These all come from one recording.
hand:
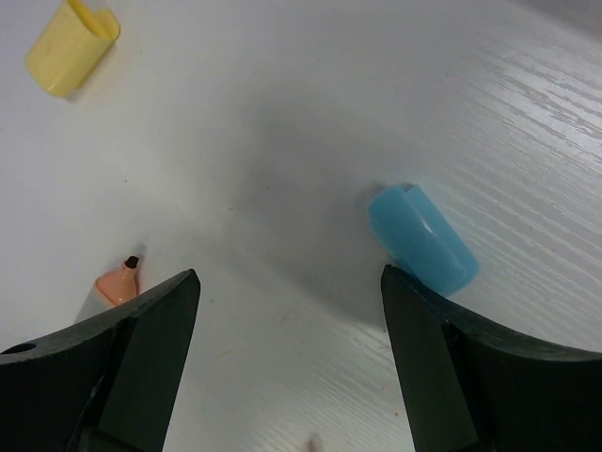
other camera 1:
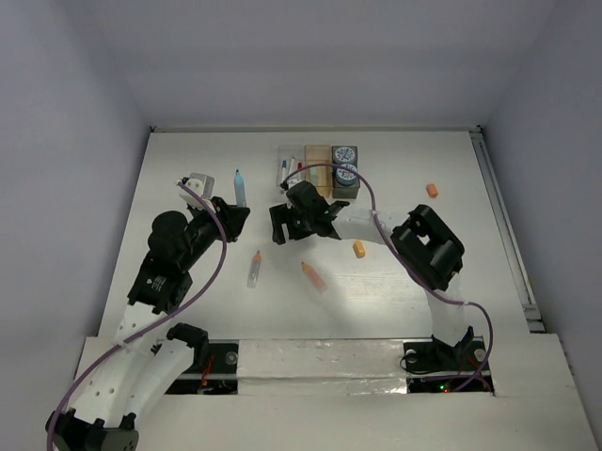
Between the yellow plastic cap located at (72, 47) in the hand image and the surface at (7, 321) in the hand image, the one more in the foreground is the yellow plastic cap located at (72, 47) in the hand image.
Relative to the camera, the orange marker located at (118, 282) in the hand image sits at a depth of 7.5 in.
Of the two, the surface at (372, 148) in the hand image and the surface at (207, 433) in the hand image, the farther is the surface at (207, 433) in the hand image.
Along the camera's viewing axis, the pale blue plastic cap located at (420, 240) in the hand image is 5.1 in out.
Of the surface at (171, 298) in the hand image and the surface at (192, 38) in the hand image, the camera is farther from the surface at (192, 38) in the hand image.
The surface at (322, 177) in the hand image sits 5.9 in from the camera.
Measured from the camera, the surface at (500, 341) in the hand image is 3.0 in away.
